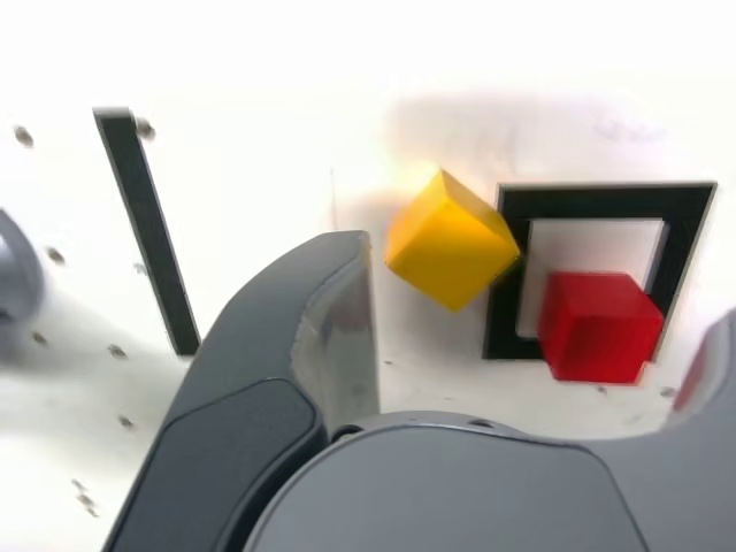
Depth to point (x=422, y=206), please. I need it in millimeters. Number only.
199

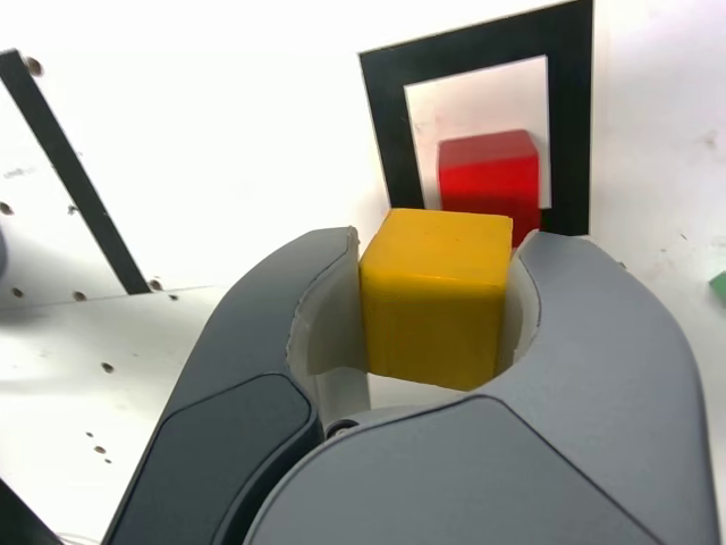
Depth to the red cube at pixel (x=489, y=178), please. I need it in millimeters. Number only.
178

